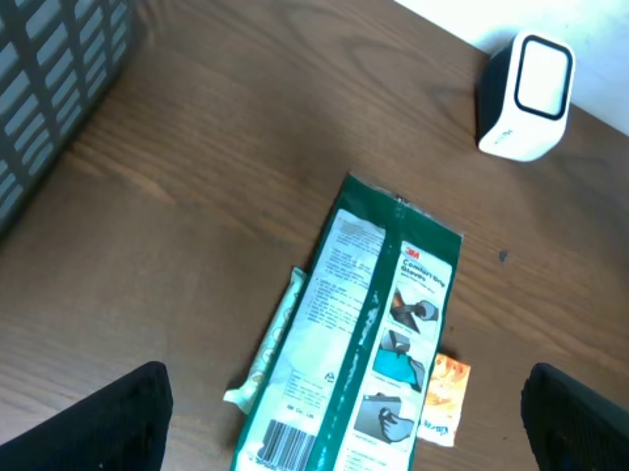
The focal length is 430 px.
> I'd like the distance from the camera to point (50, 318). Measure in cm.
32.9 cm.
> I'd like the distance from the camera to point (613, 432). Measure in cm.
6.2 cm.
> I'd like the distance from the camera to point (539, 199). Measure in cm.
50.6 cm.
